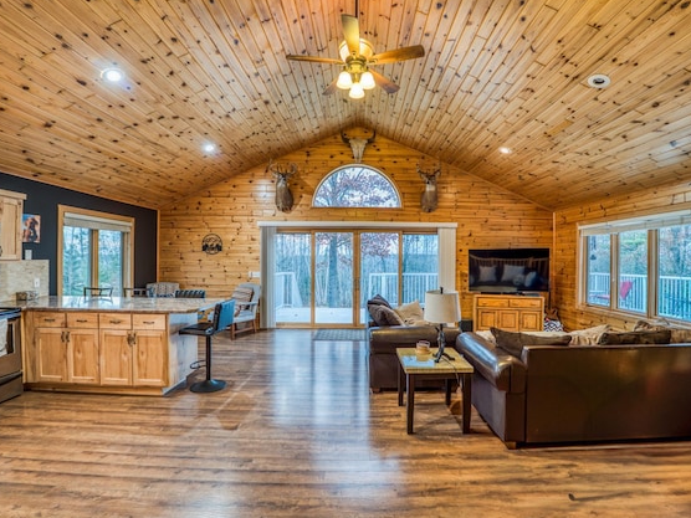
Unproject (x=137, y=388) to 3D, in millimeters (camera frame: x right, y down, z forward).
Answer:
(-2207, 1374, 3888)

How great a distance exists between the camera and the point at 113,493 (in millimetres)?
2283

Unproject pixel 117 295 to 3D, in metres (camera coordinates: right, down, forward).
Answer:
(-4.10, 0.65, 6.60)

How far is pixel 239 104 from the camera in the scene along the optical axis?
15.4 ft

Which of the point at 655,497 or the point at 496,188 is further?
the point at 496,188

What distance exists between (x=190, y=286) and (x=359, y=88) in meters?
5.89

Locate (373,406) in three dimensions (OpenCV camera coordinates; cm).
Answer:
(28, 146, 353)

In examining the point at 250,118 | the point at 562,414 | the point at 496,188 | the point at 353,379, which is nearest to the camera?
the point at 562,414

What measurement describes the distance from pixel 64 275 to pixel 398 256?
552 centimetres

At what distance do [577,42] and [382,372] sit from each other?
11.6ft

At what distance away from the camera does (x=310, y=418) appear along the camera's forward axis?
3.30 m

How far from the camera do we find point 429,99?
4.90 metres

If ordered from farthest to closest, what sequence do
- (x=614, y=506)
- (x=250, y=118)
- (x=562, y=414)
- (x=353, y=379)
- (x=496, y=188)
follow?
(x=496, y=188) → (x=250, y=118) → (x=353, y=379) → (x=562, y=414) → (x=614, y=506)

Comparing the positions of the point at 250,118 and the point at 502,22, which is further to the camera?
the point at 250,118

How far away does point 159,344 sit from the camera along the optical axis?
381 cm

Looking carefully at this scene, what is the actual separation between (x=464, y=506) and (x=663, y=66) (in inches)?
140

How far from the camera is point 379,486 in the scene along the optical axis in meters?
2.29

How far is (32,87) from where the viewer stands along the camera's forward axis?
10.7 feet

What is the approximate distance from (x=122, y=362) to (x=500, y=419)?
12.2ft

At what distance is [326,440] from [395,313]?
6.73 feet

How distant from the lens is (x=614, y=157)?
4.32 meters

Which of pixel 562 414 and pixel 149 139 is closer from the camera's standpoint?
pixel 562 414

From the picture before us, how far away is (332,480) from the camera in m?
2.37
